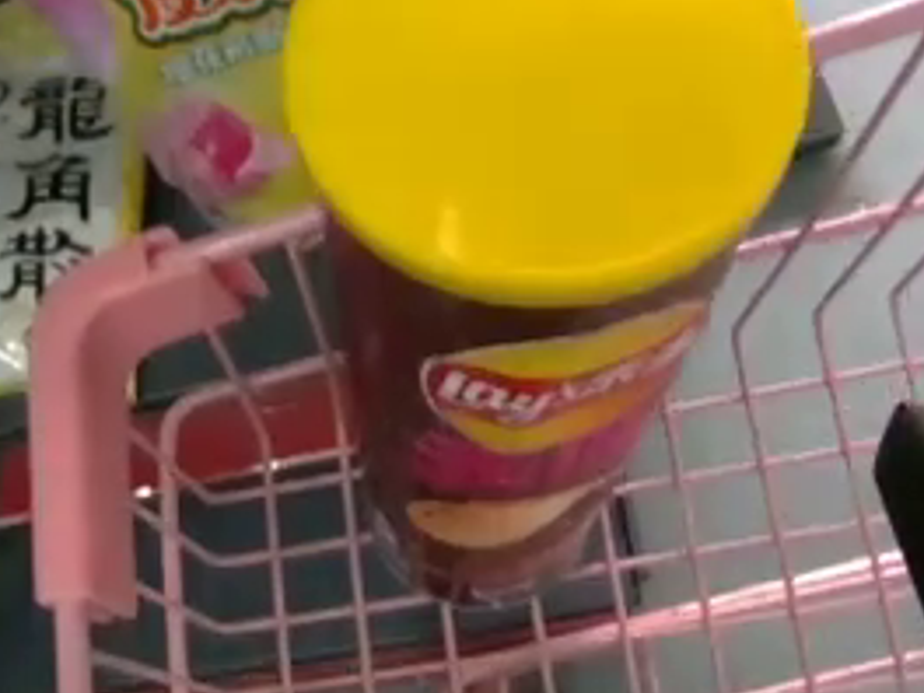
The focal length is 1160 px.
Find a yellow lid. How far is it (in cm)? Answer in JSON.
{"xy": [544, 40], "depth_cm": 15.0}
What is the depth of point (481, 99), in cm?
14.9
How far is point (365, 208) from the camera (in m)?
0.15
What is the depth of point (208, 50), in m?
0.40
